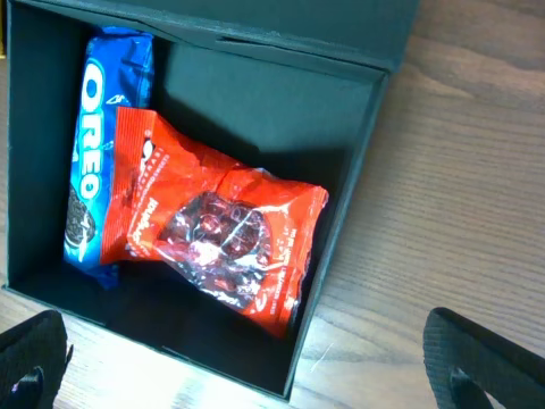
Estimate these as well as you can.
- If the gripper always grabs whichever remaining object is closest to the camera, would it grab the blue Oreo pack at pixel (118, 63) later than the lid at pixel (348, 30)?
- yes
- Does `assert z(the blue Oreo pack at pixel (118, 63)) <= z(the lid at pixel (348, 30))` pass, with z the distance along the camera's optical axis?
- no
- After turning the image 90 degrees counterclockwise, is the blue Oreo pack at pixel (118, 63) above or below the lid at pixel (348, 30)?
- below
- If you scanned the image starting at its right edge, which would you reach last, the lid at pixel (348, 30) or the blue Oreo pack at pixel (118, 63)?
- the blue Oreo pack
